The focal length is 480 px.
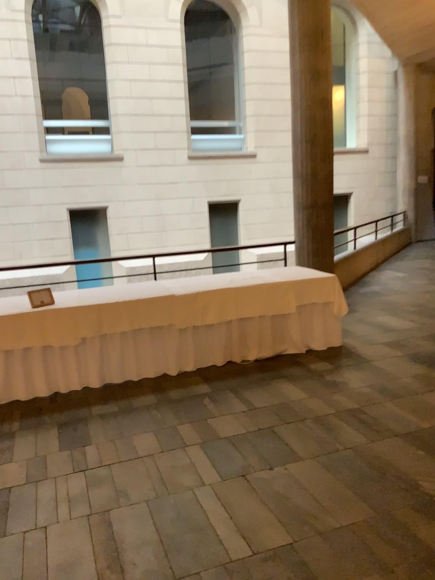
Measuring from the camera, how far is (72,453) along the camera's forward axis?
309cm

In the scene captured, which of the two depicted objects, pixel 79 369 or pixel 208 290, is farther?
pixel 208 290

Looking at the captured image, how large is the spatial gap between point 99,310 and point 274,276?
1743 mm

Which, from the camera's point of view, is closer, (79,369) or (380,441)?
(380,441)

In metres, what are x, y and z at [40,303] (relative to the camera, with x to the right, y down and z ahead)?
(-1.56, 0.18, 4.30)

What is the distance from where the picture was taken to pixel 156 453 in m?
3.02

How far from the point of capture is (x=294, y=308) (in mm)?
4727

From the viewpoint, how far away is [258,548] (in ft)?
7.05

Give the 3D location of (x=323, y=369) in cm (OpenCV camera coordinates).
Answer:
(95, 76, 430)

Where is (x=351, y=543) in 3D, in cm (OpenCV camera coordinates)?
(59, 115, 214)

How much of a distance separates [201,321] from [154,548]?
241cm

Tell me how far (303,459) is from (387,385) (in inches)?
52.9

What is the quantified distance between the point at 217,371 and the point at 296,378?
72 centimetres

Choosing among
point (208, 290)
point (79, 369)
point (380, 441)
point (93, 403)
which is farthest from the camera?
point (208, 290)

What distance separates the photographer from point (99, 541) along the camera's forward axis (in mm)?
2252

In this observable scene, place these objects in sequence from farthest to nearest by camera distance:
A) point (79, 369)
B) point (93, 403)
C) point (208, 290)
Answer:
point (208, 290)
point (79, 369)
point (93, 403)

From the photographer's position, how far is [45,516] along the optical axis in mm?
2459

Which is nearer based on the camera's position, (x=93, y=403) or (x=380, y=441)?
(x=380, y=441)

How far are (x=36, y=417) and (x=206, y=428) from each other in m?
1.34

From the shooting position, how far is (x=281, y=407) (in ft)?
11.7

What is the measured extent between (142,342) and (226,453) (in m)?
1.59

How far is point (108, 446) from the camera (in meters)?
3.15

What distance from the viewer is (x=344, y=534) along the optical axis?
2.19 meters
